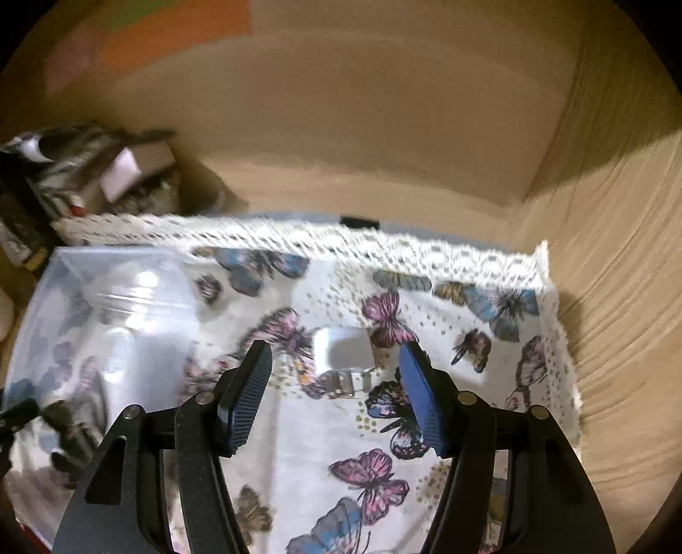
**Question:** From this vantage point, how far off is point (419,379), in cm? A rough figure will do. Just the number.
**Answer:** 9

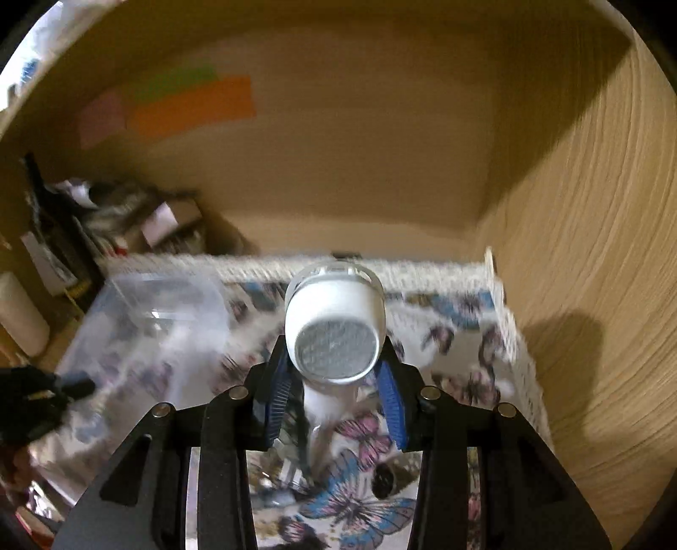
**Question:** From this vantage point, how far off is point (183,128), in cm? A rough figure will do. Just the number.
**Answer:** 28

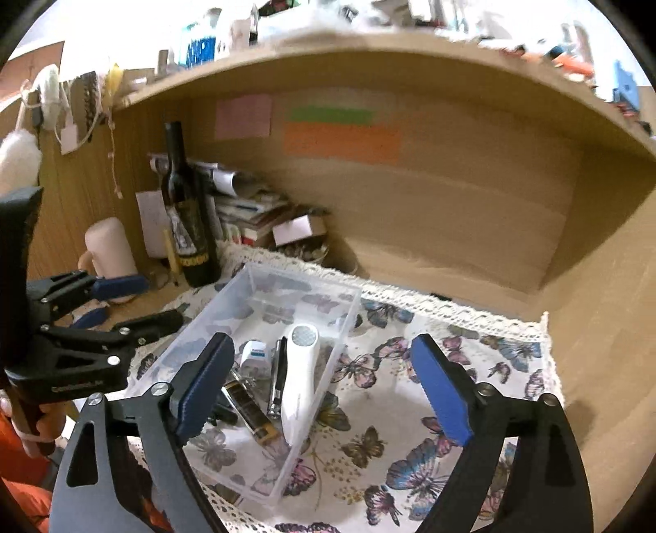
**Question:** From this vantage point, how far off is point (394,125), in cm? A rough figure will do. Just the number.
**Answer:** 33

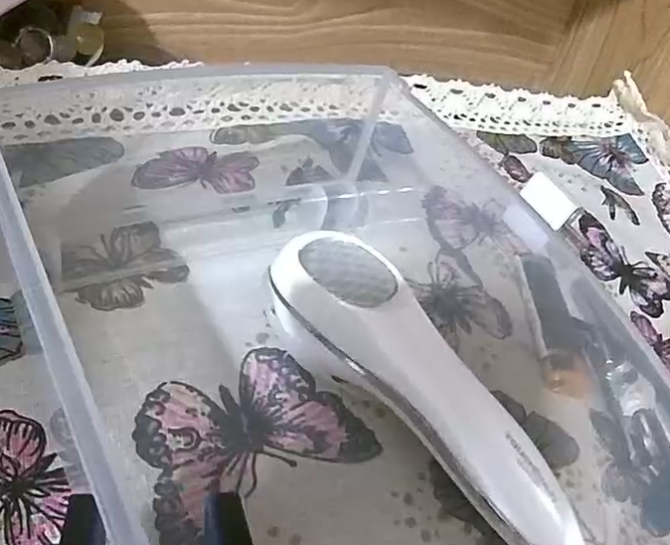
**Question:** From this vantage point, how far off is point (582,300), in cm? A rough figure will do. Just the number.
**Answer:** 19

